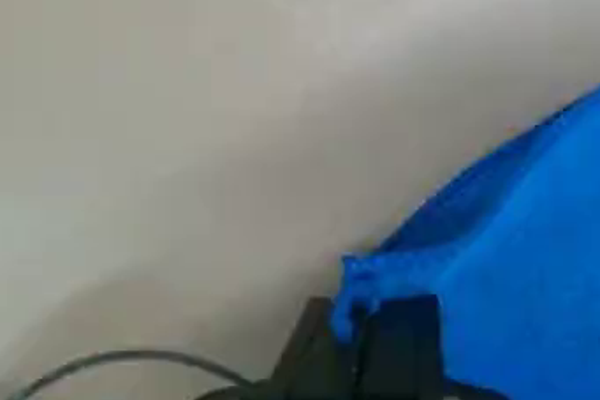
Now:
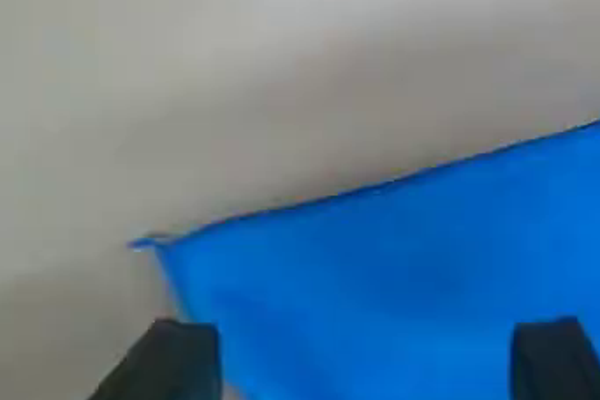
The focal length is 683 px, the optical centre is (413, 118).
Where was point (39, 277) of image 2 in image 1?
[112, 286]
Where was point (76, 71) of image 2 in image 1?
out of view
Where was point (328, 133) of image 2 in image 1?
[469, 16]
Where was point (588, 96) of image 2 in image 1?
out of view
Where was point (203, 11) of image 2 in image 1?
out of view
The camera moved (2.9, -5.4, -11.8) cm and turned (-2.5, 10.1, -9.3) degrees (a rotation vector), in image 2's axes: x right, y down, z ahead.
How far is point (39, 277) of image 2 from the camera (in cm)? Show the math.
Match in image 1: (112, 286)
Lens distortion: small
With the camera's turn undone = (112, 286) rotated by (2.5, -10.1, 9.3) degrees = (-66, 205)
Disparity in x = -66 - 39 = -105 px
Pixels from centre = -66 - 413 = -479 px
Depth = (focal length · move right - pixels from centre · move ahead) / disparity = (683 · 2.9 - (-479) · (-11.8)) / (-105) = (1980.7 - 5652.2) / (-105) = -3671.5 / (-105) = 35.0 cm
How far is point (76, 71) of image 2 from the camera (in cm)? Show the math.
Match in image 1: out of view, so can't triangulate
Depth ≈ 34.5 cm
